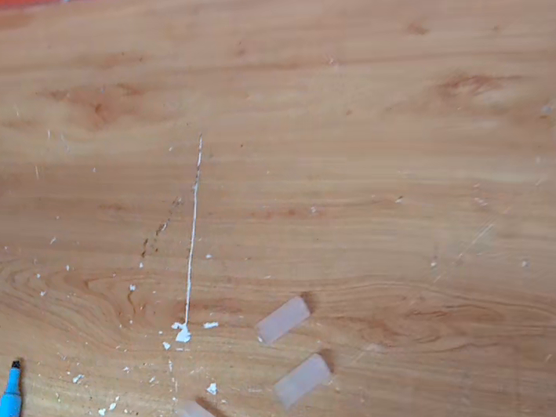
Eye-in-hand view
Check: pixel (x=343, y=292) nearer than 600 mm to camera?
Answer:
yes
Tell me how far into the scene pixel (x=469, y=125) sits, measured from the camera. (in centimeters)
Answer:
42.4
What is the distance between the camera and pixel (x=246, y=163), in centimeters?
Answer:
43.7
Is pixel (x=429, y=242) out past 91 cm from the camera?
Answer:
no
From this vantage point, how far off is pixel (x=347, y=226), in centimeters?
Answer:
39.2
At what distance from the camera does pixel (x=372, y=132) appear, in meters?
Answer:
0.434
